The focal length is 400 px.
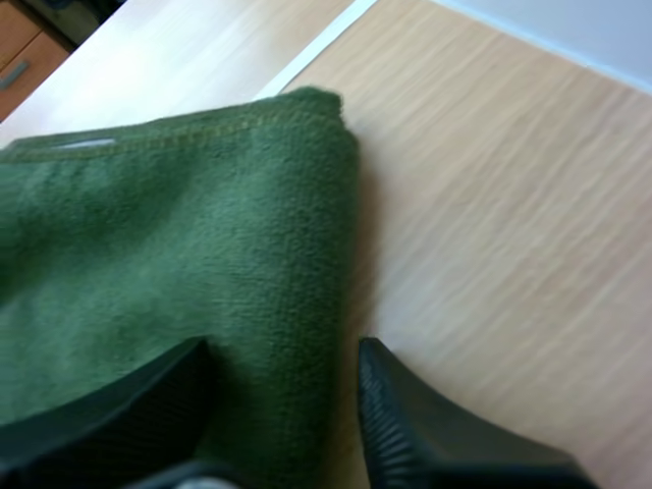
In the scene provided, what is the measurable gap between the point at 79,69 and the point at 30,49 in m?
1.462

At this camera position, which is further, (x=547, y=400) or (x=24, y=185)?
(x=24, y=185)

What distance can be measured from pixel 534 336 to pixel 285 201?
0.085m

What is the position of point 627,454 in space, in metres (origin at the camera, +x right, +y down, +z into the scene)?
(0.067, 0.047, 0.089)

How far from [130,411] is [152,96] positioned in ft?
0.711

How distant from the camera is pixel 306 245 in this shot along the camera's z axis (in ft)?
0.427

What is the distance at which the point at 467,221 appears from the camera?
0.411ft

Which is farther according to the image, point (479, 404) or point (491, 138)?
point (491, 138)

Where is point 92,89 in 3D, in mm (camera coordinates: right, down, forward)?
(-174, -116, 285)

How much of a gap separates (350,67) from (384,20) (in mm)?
27

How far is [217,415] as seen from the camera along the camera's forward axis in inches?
4.85

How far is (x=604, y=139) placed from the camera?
0.380 ft

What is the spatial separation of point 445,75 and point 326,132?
5.2 centimetres

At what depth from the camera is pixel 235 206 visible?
0.145 m

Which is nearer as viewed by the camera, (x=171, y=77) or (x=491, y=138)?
(x=491, y=138)

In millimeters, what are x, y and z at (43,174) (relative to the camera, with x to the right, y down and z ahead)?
(-136, -35, 185)

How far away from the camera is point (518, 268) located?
113 millimetres

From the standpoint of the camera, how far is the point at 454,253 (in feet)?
0.404

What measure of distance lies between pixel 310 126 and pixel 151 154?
7.7cm

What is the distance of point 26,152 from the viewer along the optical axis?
0.199 metres

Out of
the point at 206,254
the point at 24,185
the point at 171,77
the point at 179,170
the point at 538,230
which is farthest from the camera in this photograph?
the point at 171,77

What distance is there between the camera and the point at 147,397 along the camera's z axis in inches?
3.46

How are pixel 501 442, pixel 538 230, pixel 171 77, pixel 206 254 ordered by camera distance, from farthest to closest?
1. pixel 171 77
2. pixel 206 254
3. pixel 538 230
4. pixel 501 442
